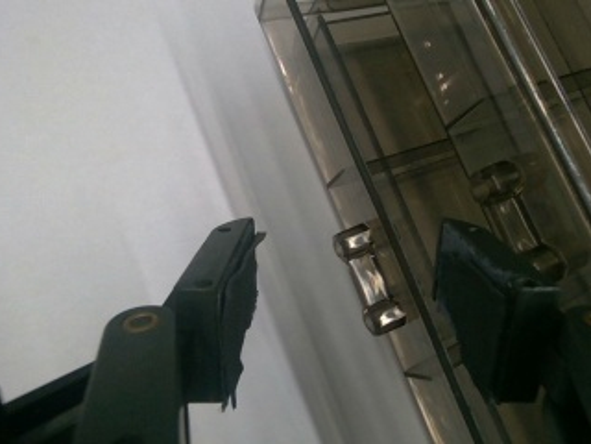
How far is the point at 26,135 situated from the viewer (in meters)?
0.164

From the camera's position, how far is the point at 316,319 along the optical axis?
17.3 cm

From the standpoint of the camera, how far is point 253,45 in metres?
0.200

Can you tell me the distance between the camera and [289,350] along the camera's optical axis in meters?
0.167

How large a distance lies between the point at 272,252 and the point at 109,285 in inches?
2.57

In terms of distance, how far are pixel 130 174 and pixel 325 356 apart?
0.112 m

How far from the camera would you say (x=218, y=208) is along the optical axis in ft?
0.575

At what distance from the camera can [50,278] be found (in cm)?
15.3

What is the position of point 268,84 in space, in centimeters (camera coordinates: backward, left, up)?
(-19.6, 1.3, 6.7)

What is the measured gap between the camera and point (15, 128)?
0.163m

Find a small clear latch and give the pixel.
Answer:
(372, 280)

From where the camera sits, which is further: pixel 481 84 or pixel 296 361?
pixel 296 361

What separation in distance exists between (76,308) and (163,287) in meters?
0.031

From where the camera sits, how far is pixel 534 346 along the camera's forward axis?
0.230 ft

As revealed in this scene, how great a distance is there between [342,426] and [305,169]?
0.370 feet

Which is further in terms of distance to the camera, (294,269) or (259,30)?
(259,30)

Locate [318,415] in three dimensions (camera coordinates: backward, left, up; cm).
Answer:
(-16.3, -1.0, -7.9)

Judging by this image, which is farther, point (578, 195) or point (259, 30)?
point (259, 30)
